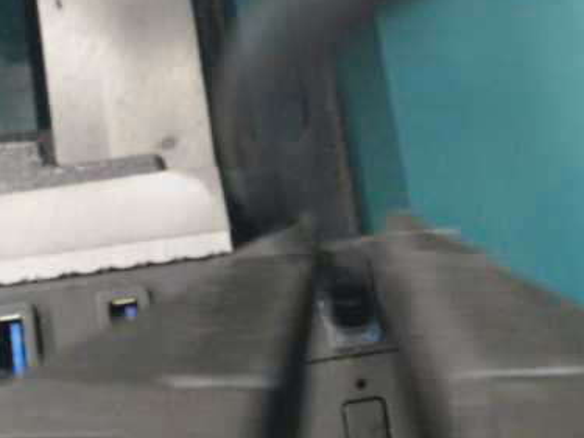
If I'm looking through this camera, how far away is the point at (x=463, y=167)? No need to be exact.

0.26 m

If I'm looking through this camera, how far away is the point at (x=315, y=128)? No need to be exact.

0.25 m

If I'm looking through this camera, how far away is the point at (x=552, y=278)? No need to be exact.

0.25 m

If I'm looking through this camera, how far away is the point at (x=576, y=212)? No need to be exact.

0.25 m

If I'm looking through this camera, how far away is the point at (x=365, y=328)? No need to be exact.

0.19 m

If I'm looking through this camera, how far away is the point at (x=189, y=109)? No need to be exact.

0.23 m

